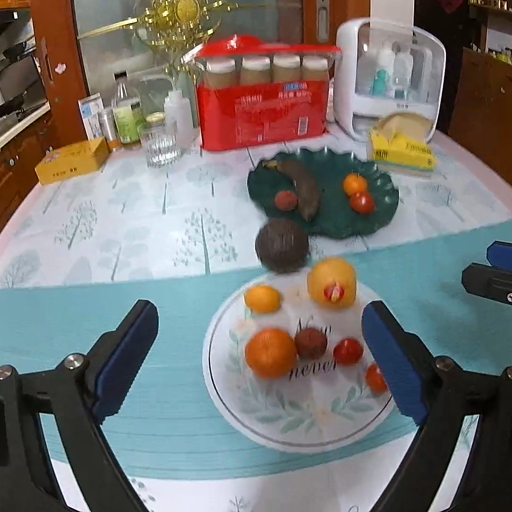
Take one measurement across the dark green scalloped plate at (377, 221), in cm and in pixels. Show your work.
True span ≈ 23.9 cm
Opposite edges: (247, 176), (397, 208)
Span in pixels = sqrt((397 - 247)^2 + (208 - 176)^2) = 153 px
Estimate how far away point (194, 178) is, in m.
0.503
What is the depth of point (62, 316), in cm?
27.8
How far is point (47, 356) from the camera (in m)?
0.233
